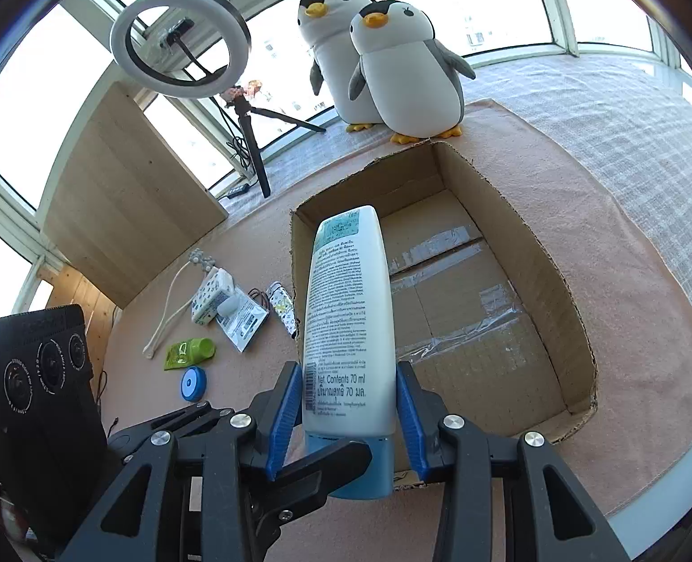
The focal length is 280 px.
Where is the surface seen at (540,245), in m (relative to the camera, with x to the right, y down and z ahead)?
(0.118, -0.024, 0.138)

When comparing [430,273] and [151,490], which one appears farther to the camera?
[430,273]

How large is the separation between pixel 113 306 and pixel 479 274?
1055mm

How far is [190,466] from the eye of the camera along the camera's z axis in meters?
0.058

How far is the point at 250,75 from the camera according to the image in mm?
424

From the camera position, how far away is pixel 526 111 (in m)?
0.293

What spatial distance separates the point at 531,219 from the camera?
0.706 feet

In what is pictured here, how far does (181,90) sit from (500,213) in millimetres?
525

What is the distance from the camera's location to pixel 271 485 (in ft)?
0.218

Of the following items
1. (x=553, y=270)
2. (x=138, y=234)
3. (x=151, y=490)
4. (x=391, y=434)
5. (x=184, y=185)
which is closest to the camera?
(x=151, y=490)

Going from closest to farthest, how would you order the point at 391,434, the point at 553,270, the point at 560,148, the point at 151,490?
the point at 151,490 → the point at 391,434 → the point at 553,270 → the point at 560,148

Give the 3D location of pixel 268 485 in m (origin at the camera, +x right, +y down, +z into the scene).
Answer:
(-0.024, 0.063, 0.066)

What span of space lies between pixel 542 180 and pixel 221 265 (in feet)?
1.553

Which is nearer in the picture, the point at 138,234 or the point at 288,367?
the point at 288,367

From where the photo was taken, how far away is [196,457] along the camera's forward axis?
0.198ft

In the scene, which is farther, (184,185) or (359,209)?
(184,185)

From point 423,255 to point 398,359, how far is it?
98mm

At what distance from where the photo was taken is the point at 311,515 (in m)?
0.170

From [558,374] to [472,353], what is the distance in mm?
69

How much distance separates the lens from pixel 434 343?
0.203m

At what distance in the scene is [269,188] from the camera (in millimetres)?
475

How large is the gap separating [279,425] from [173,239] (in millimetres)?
614

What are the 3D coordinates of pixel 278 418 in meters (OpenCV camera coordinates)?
(-0.022, 0.044, 0.079)
